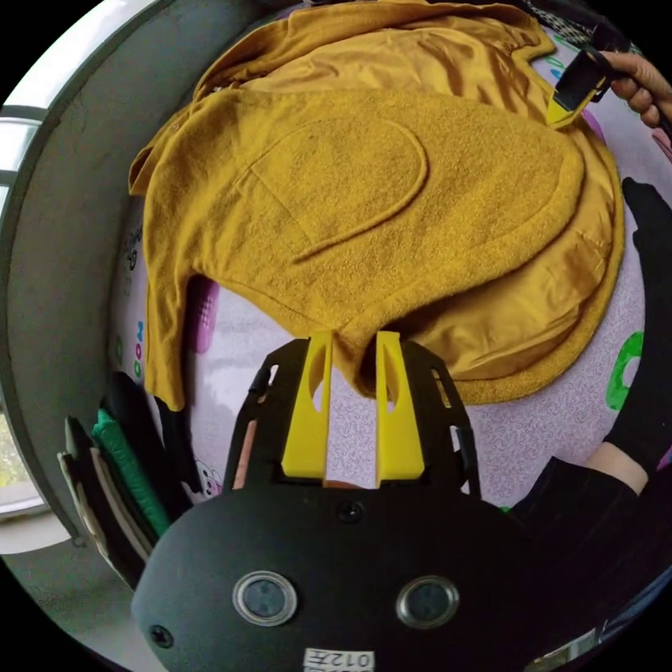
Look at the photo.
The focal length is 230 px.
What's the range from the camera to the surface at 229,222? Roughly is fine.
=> 25 centimetres
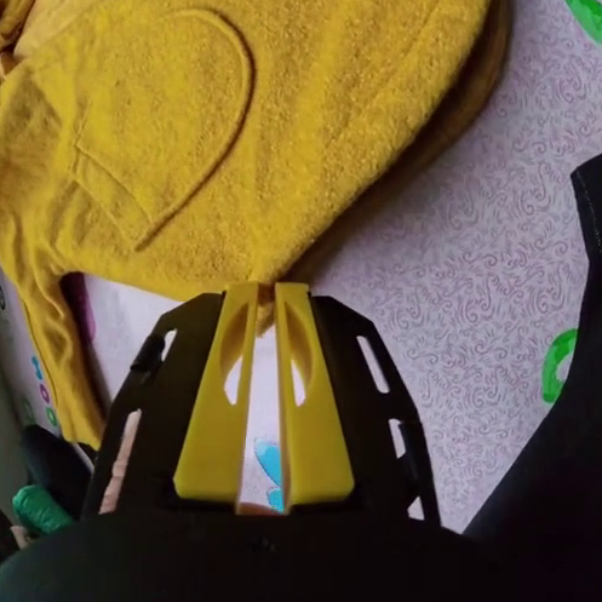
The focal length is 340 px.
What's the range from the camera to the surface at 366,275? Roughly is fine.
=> 20 centimetres
